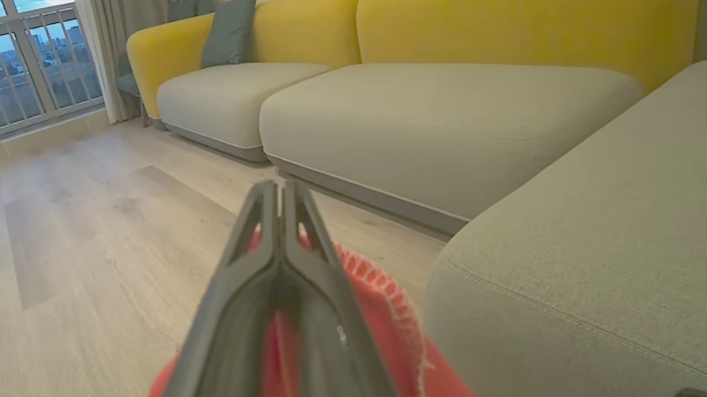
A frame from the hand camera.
Range to the grey-green seat @ (673, 235)? -> 57.1 cm.
Between the surface at (701, 97) and the surface at (39, 78), which is further from where the shot was taken? -> The surface at (39, 78).
Report the depth value at the surface at (675, 182). -> 67.8 cm.
Which one is less deep in the scene, the surface at (228, 66) or the surface at (579, 394)? -> The surface at (579, 394).
distance camera the surface at (447, 97) -> 129.0 cm.
For this image, determine the depth of the surface at (399, 23). -> 187.3 cm.
If you measured straight from the grey-green seat @ (673, 235) to the surface at (39, 78) with a ruler, what would you get? -> 397.5 cm.
